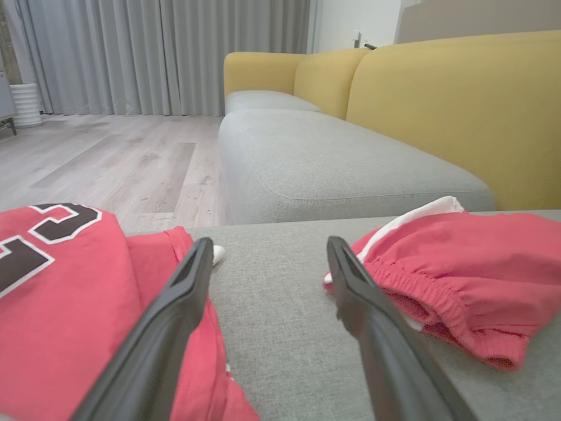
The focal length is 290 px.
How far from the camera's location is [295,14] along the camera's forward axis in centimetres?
314.8

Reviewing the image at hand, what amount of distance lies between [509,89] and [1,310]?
0.93 m

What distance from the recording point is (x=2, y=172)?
4.702ft

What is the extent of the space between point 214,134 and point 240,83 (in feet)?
1.84

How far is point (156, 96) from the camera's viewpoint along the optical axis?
320.8 centimetres

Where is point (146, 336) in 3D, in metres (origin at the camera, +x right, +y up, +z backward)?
(-0.030, -0.028, -0.061)

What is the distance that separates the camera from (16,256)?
155 mm

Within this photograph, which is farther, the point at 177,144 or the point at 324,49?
the point at 324,49

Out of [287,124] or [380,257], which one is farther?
[287,124]

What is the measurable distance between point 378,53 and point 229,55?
66.71 inches

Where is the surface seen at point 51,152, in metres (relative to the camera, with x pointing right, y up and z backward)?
(-1.496, 0.379, -1.787)

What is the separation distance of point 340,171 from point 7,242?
545 mm

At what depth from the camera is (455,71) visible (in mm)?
840

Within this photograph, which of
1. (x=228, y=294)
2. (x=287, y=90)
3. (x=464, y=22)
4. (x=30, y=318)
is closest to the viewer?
(x=30, y=318)

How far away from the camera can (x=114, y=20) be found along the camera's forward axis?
2.84 meters

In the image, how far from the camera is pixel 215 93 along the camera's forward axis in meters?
3.32

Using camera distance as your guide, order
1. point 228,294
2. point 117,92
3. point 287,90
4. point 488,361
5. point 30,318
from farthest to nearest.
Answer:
point 117,92 > point 287,90 > point 228,294 > point 488,361 > point 30,318

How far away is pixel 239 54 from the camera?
2.56 m

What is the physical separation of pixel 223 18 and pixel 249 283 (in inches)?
139.01

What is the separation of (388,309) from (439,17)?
168.3cm

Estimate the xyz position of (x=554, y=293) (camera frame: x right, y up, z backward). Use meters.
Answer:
(0.188, -0.057, -0.193)

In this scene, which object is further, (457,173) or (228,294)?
(457,173)

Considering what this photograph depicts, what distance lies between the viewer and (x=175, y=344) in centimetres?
6.5
